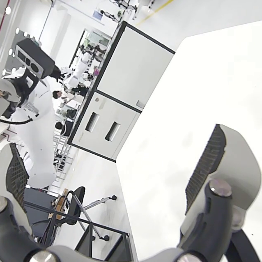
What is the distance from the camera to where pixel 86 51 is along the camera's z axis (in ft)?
6.658

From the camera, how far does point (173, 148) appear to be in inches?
20.69

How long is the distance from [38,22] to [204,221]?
6655mm

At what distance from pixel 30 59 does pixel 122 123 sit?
80.2 centimetres

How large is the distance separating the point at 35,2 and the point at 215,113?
21.384 feet

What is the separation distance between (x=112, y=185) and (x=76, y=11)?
5.009 meters

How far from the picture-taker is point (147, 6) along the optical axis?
437.7 centimetres

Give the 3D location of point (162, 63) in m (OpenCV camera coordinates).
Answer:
(0.155, -0.348, 1.012)

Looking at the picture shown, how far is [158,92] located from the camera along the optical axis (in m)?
0.776

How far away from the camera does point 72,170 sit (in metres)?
5.297

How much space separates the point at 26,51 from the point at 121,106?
0.761 m

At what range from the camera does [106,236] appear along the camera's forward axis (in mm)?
2151

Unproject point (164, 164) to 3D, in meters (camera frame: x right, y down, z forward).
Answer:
(0.088, 0.088, 0.533)

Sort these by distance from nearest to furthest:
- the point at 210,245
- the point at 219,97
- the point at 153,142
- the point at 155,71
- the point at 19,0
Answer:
the point at 210,245 < the point at 219,97 < the point at 153,142 < the point at 155,71 < the point at 19,0

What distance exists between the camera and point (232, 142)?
90 mm

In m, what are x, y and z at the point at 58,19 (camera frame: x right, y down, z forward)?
(-2.039, -3.138, 5.363)

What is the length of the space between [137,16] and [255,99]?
17.065ft

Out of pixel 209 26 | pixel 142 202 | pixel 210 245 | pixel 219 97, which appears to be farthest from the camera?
pixel 209 26

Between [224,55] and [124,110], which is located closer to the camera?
[224,55]

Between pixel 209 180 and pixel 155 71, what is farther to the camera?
pixel 155 71

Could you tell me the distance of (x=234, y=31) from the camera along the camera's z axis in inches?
19.18

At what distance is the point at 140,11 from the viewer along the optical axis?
459.8cm

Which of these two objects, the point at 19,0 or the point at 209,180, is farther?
the point at 19,0
